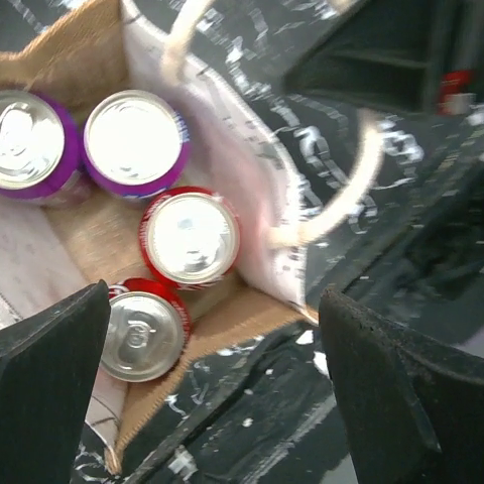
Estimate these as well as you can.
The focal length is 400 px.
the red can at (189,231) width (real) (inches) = 2
